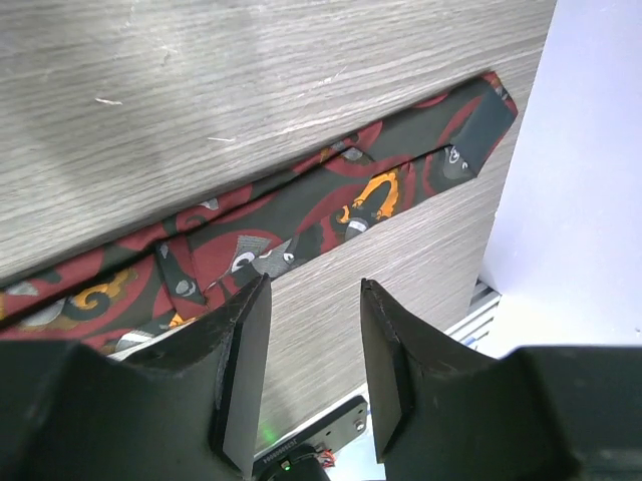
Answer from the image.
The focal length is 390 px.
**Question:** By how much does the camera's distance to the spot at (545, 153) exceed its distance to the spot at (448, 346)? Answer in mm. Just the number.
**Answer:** 273

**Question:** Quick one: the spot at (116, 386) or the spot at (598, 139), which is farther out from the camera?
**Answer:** spot at (598, 139)

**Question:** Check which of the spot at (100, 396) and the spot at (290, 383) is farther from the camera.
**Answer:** spot at (290, 383)

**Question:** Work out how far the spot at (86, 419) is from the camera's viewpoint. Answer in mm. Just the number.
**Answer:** 38

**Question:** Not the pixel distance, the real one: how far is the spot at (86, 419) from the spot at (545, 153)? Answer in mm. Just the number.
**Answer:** 402

